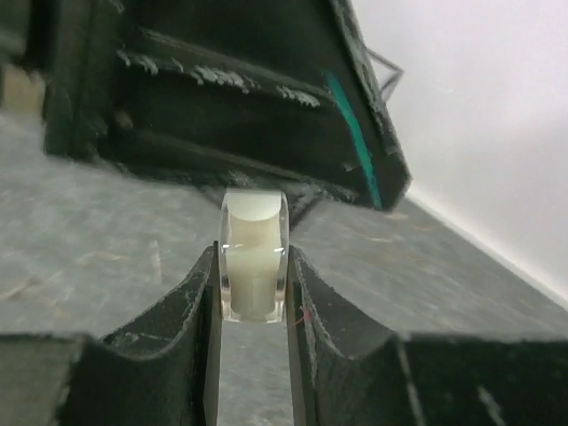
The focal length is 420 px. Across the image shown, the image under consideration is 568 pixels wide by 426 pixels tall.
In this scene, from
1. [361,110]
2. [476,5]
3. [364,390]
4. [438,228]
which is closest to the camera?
[364,390]

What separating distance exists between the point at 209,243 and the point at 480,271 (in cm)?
45.4

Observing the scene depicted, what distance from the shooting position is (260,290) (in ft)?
0.437

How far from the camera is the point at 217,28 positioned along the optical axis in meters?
0.082

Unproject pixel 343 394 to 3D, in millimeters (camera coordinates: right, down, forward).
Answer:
(9, 27, 64)

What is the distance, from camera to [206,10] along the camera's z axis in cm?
8.0

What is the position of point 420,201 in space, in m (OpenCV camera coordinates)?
(0.248, -0.022, 0.778)

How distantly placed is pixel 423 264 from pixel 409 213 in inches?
3.96

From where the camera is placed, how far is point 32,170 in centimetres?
61.0

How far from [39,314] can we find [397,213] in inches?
22.44

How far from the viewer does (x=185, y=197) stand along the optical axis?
25.78 inches

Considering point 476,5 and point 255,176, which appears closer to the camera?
point 255,176

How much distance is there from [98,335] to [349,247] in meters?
0.387

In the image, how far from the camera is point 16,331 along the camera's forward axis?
1.614 ft

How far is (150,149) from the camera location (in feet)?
0.296

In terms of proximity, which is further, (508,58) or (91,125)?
(508,58)

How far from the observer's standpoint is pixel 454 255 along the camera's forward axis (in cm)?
73.1

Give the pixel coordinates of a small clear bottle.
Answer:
[254, 252]
